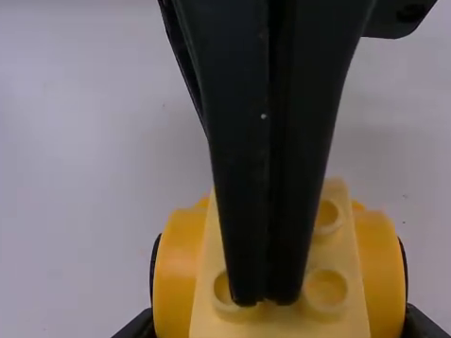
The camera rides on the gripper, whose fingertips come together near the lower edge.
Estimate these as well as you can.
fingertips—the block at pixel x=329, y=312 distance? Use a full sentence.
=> Measured at the fingertips, my distance to the block at pixel x=329, y=312 is 3.7 cm.
